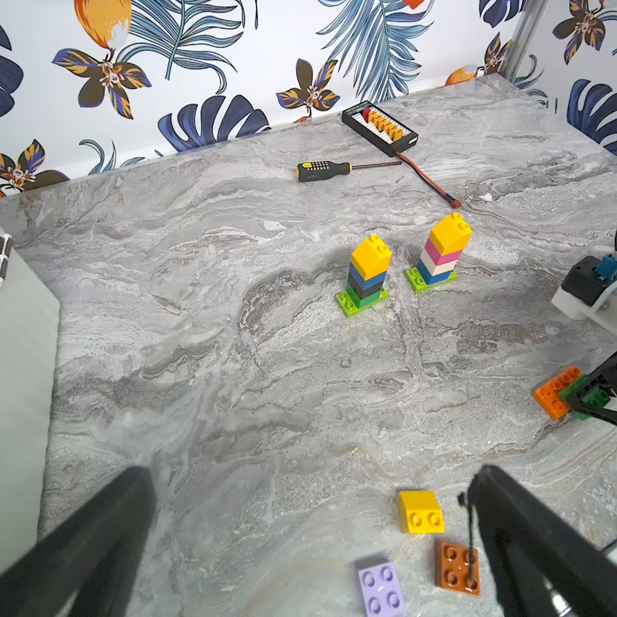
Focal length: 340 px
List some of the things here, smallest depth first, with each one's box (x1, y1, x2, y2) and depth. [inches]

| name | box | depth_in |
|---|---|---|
| orange toy block | [435, 540, 481, 597] | 11.5 |
| yellow toy block | [398, 491, 445, 534] | 12.2 |
| yellow toy block | [351, 234, 392, 280] | 15.1 |
| toy block tower | [336, 234, 392, 317] | 15.2 |
| orange toy block | [533, 366, 582, 420] | 15.3 |
| yellow toy block | [430, 212, 473, 255] | 16.0 |
| toy block tower | [406, 213, 473, 293] | 16.1 |
| screwdriver | [297, 160, 402, 182] | 22.8 |

